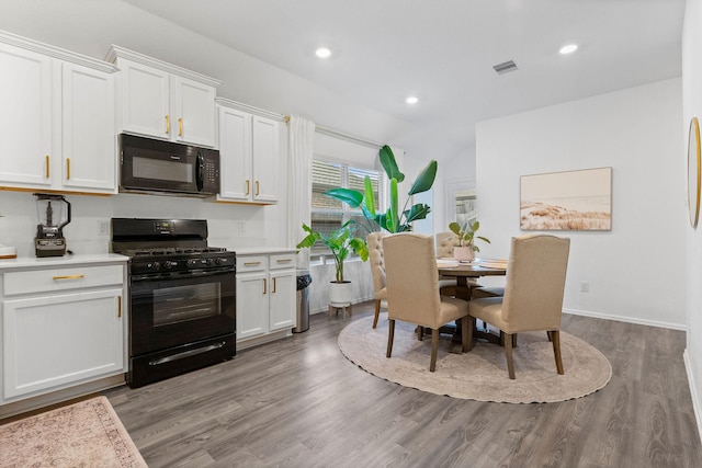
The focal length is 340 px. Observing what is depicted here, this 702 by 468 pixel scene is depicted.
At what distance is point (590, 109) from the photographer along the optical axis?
14.9 ft

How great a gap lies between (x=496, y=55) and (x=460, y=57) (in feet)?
1.18

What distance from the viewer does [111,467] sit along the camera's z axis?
165 cm

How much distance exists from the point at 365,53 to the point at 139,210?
2.66 metres

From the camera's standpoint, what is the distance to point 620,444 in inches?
72.6

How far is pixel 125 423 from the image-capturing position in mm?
2041

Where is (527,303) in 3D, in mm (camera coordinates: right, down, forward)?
(1342, 527, 2588)

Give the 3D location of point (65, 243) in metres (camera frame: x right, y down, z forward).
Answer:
(-2.13, 0.07, 2.54)

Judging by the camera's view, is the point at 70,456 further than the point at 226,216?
No

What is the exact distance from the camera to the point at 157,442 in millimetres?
1868

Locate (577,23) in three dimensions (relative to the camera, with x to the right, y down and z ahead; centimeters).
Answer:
(197, -183, 295)

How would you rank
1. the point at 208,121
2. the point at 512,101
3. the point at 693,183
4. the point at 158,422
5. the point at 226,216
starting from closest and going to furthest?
the point at 158,422 < the point at 693,183 < the point at 208,121 < the point at 226,216 < the point at 512,101

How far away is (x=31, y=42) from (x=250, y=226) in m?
2.28

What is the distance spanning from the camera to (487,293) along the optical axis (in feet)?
11.4

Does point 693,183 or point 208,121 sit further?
point 208,121

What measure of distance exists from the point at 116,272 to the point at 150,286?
24cm

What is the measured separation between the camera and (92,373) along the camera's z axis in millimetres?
2355

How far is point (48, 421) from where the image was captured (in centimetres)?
204

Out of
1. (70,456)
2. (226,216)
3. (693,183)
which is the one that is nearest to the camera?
(70,456)

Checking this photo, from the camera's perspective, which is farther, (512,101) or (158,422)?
(512,101)

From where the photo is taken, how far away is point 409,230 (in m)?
5.31

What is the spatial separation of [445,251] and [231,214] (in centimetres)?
287

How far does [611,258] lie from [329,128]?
4.13m
